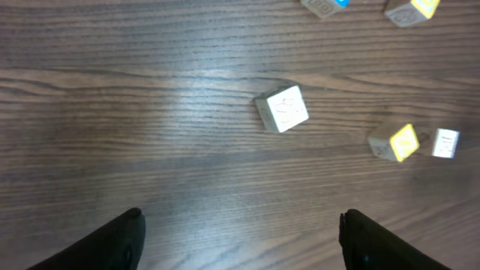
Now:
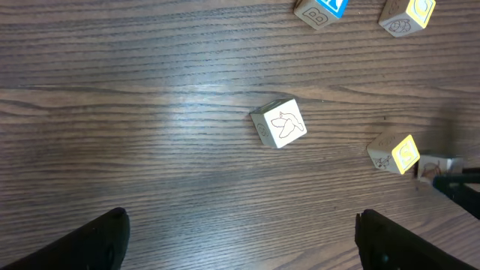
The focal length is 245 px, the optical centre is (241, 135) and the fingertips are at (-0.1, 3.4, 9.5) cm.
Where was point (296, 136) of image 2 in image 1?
[298, 121]
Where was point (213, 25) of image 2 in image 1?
[221, 12]
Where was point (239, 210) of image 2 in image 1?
[242, 191]
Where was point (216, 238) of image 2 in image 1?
[219, 217]
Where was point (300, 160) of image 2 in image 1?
[301, 146]
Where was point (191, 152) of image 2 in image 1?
[197, 134]
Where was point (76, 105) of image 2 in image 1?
[91, 86]
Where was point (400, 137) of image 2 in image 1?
[400, 126]
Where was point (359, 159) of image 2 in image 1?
[359, 146]
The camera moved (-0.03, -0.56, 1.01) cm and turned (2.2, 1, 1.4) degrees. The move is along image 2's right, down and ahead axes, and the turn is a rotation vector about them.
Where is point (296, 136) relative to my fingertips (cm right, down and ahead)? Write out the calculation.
In image 1: (298, 121)
Lens distortion: small
With the camera's turn undone = (298, 121) rotated by (-2.2, -1, -1.4) degrees = (293, 129)
Shift in y = 129 - 136 = -7 px, too small to triangulate
Estimated depth: about 19.4 cm
Right of the camera = (x - centre x) * depth / focal length = (296 - 241) * 19.4 / 245 = 4.4 cm
Down from the camera = (y - centre y) * depth / focal length = (136 - 135) * 19.4 / 245 = 0.1 cm
Offset = (right, down, depth) - fingertips = (4.4, 0.1, 19.4) - (-0.1, 3.4, 9.5) = (4.5, -3.3, 9.9) cm
If I closed now, would that point be between the fingertips? no
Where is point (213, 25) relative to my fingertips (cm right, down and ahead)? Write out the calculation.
In image 1: (221, 12)
Lens distortion: small
With the camera's turn undone = (221, 12) rotated by (-2.2, -1, -1.4) degrees = (214, 24)
Shift in x = 214 - 213 = 1 px, too small to triangulate
Estimated depth: about 19.5 cm
Right of the camera = (x - centre x) * depth / focal length = (213 - 241) * 19.5 / 245 = -2.2 cm
Down from the camera = (y - centre y) * depth / focal length = (25 - 135) * 19.5 / 245 = -8.8 cm
Offset = (right, down, depth) - fingertips = (-2.2, -8.8, 19.5) - (-0.1, 3.4, 9.5) = (-2.1, -12.2, 10.0) cm
If I closed now, would that point be between the fingertips? no
